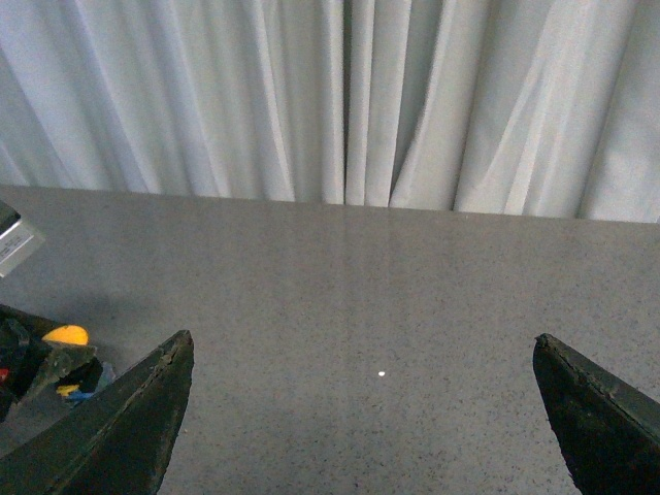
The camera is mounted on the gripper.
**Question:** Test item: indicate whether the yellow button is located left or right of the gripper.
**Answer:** Left

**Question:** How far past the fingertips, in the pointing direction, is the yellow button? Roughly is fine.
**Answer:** ~0.18 meters

